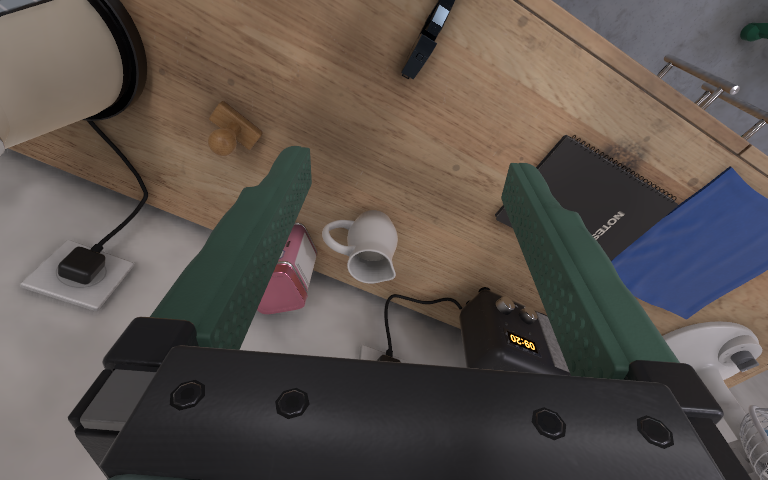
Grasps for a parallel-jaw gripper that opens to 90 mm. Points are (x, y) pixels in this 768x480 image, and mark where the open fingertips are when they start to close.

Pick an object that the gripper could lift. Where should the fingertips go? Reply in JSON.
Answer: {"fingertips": [[342, 259], [400, 243]]}

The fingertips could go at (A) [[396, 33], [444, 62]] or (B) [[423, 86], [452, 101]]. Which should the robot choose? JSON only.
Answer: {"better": "A", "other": "misses"}

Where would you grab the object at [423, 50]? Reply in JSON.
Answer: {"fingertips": [[402, 45], [432, 63]]}

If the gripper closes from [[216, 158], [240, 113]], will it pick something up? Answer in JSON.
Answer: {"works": true}

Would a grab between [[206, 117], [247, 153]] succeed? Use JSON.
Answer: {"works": true}

